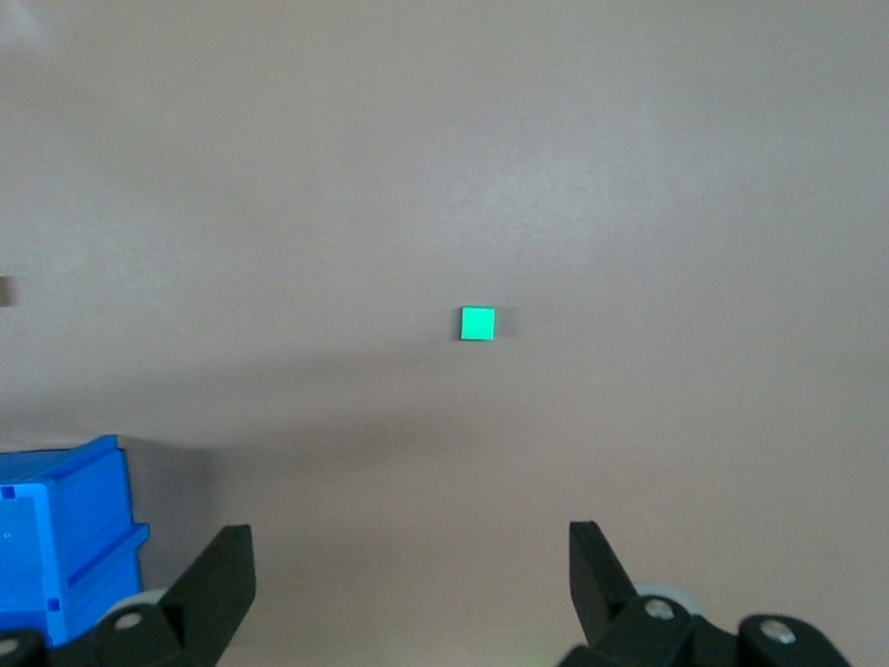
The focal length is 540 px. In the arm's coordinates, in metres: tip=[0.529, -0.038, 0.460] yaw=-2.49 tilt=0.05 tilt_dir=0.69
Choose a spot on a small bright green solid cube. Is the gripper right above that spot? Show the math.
Small bright green solid cube: pixel (477, 327)
Spot straight below the gripper: (453, 339)
Offset right in the image ≈ 0.028 m
Offset up in the image ≈ 0.018 m
Image right, in the arm's axes = (cos(yaw), sin(yaw)) = (cos(-2.49), sin(-2.49)) = (-0.795, -0.606)
Image up, in the arm's axes = (-sin(yaw), cos(yaw)) = (0.606, -0.795)
Move = offset right * image right + offset up * image up = 0.028 * (-0.795, -0.606) + 0.018 * (0.606, -0.795) = (-0.011, -0.031) m
New position = tip + move = (0.529, -0.038) + (-0.011, -0.031) = (0.518, -0.069) m
Distance to move = sqrt((-0.011)^2 + (-0.031)^2) = 0.033 m
Lined up (within 0.02 m)? 0.033 >= 0.02, so no
